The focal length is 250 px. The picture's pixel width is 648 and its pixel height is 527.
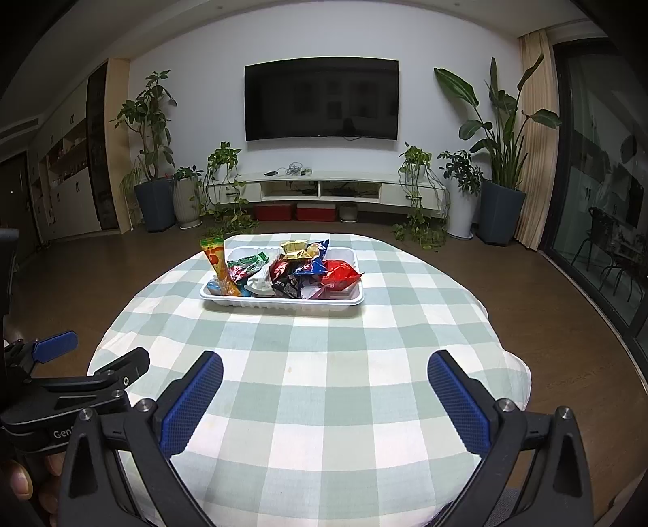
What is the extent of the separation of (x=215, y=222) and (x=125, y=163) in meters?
1.49

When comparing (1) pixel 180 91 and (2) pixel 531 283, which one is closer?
(2) pixel 531 283

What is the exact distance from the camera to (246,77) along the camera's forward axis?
62.72 inches

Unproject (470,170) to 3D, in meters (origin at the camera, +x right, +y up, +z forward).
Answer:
(1.179, 0.895, 1.623)

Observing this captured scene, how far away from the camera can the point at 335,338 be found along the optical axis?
339 mm

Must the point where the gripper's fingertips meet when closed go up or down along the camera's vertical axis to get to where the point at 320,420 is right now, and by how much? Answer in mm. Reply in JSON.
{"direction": "down", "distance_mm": 111}

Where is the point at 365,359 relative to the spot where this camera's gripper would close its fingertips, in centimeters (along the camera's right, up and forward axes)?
(5.0, -6.4, 17.4)

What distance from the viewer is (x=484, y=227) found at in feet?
5.86

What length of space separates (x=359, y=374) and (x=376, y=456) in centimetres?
10.6

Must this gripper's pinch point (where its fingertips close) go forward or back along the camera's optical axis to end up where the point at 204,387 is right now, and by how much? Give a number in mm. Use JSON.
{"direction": "back", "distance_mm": 42}

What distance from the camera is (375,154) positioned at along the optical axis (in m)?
1.96

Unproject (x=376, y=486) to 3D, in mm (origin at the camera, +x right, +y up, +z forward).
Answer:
(47, -187, 165)

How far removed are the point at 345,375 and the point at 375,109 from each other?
2144 millimetres

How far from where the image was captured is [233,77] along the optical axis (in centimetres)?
160.6

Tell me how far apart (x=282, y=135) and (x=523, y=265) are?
7.635ft

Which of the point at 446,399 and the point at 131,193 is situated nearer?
the point at 446,399

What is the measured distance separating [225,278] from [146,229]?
2.72m

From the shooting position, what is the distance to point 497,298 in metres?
1.21

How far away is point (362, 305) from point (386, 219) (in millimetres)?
1943

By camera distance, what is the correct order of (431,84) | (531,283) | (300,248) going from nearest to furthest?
(300,248)
(531,283)
(431,84)

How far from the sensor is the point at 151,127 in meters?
1.67

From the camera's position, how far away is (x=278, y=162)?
2075 mm

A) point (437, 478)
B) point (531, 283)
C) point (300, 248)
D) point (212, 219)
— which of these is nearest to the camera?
point (437, 478)

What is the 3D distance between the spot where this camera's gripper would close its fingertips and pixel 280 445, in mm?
156

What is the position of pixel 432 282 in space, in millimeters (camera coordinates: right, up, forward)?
(212, -4, 457)

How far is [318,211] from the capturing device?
2.09 meters

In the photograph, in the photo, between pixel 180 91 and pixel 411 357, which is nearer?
pixel 411 357
